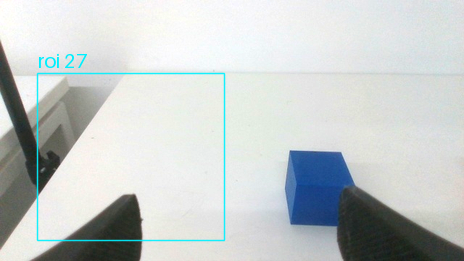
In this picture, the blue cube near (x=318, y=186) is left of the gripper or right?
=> Right
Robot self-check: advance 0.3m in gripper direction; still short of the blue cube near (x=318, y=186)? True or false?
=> False
